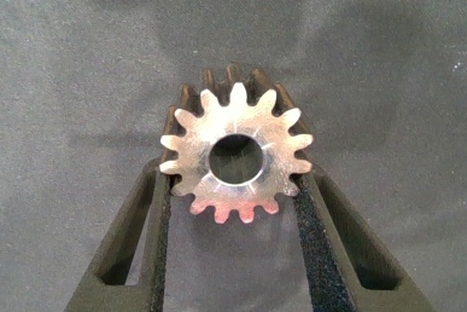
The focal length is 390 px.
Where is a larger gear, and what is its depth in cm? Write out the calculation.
Pixel: (237, 122)
Opposite edges: (172, 150), (295, 155)
Size in the image = sqrt((295 - 172)^2 + (155 - 150)^2) = 123 px
True size ≈ 3.5 cm
Distance = focal length * true size / size in the image = 390 * 3.5 / 123 = 11.1 cm
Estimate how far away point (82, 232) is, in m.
0.154
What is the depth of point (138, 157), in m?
0.136
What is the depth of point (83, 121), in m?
0.129
